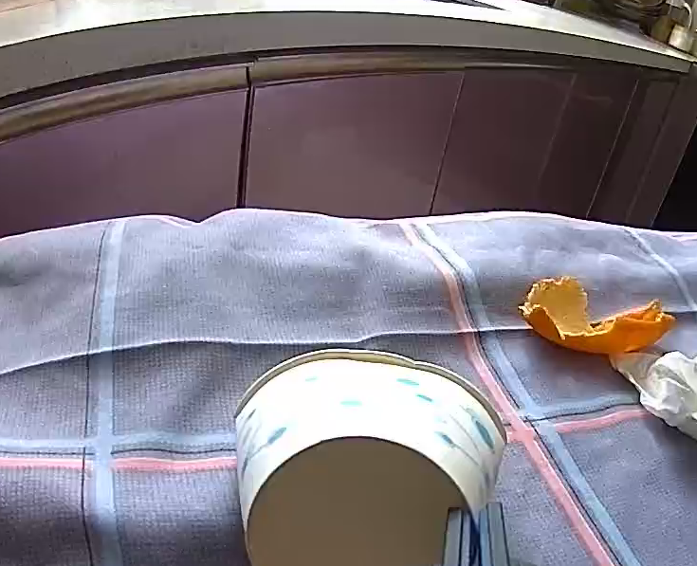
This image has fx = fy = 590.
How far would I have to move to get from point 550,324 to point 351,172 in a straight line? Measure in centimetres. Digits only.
46.8

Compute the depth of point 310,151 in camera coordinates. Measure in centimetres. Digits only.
63.7

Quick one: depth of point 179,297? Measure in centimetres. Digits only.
24.0

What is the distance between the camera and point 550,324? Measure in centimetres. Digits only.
26.8

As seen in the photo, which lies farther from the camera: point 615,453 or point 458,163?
point 458,163

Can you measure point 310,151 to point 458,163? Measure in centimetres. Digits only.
29.4

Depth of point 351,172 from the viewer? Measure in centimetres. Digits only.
70.1

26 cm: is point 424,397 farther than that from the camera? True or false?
false

